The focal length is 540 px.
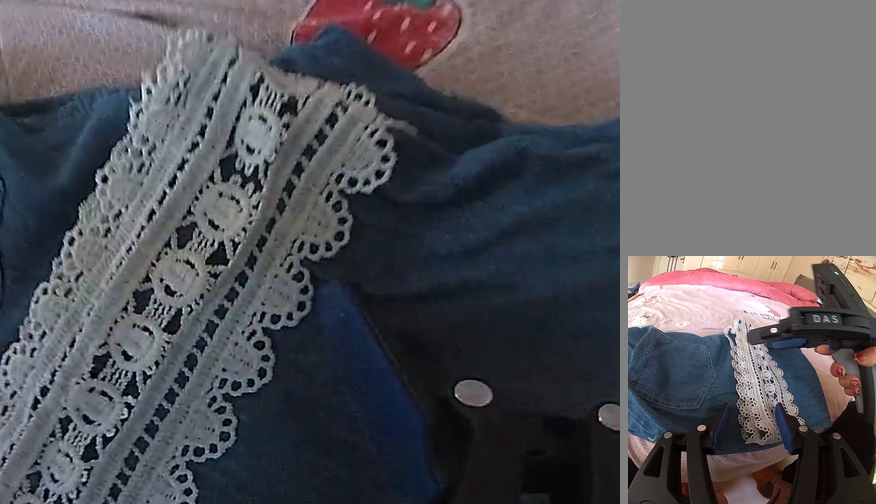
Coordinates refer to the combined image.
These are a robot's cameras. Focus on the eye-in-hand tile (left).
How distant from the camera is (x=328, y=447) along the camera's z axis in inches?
4.87

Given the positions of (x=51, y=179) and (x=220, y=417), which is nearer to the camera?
(x=220, y=417)

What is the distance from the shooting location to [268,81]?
0.134 m

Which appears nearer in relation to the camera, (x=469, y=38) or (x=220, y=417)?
(x=220, y=417)

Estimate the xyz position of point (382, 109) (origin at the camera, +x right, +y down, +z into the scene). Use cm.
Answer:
(2.1, -3.8, 14.6)

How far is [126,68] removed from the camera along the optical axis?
0.632 feet

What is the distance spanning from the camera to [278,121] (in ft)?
0.434

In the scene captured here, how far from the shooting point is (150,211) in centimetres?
13.4

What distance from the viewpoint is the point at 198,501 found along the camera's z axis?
12.0 cm

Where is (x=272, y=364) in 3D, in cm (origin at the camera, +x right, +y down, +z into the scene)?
(-0.8, 2.7, 12.8)

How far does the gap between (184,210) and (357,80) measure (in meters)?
0.064

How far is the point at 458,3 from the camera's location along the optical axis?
184 mm

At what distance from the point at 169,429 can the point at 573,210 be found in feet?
0.360

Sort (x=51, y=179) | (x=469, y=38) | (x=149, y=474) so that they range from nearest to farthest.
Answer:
(x=149, y=474)
(x=51, y=179)
(x=469, y=38)

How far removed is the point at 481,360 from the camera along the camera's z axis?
12.6cm

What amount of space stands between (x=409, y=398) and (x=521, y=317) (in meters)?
0.051

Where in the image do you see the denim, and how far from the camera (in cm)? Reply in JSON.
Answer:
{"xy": [515, 226], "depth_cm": 12.7}

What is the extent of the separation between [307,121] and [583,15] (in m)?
0.127
